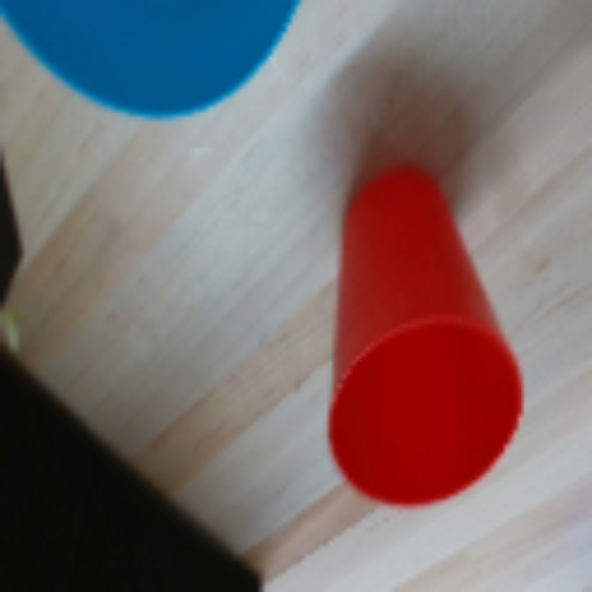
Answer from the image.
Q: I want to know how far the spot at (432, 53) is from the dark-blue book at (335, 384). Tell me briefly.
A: This photo doesn't show any dark-blue book.
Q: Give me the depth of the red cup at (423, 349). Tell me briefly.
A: The camera sees the red cup at (423, 349) at a depth of 26.6 centimeters.
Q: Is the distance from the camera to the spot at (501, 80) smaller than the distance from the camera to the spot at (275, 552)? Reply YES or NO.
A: YES.
